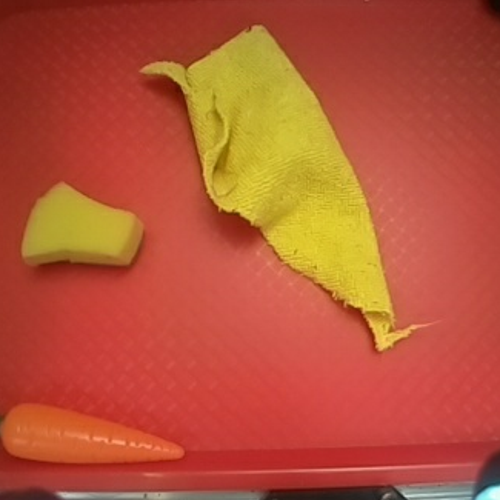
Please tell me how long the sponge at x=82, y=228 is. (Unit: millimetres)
66
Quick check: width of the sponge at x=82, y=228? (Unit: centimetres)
3.9
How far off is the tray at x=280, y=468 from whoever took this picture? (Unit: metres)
0.267
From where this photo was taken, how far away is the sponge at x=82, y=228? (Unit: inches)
10.9
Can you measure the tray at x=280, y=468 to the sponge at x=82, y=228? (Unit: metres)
0.170
